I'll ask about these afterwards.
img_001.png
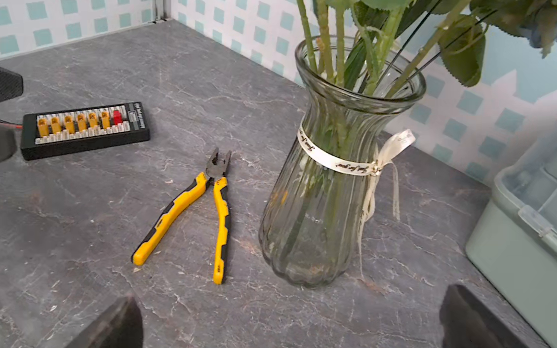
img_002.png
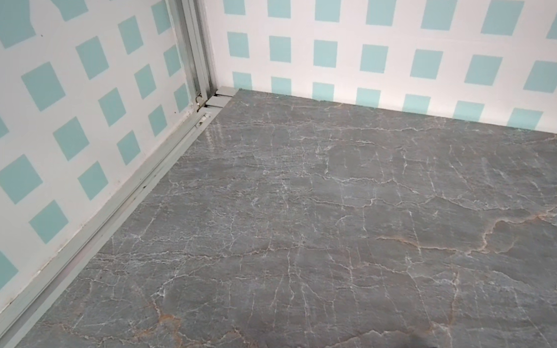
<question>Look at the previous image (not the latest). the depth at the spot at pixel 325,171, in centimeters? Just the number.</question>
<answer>26.2</answer>
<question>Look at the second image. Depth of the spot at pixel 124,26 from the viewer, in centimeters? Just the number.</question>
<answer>37.5</answer>
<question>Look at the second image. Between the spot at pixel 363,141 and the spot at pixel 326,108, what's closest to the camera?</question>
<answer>spot at pixel 363,141</answer>
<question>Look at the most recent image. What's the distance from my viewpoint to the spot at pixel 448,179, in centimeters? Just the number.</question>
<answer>31.2</answer>
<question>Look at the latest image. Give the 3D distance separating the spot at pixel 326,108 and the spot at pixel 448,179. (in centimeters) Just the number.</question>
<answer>16.6</answer>
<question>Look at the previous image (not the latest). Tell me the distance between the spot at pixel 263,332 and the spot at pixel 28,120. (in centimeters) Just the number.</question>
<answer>38.3</answer>
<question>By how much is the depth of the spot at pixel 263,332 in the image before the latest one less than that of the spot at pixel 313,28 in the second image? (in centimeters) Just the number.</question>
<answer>10.7</answer>
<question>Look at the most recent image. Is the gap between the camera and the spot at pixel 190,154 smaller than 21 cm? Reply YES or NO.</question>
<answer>NO</answer>
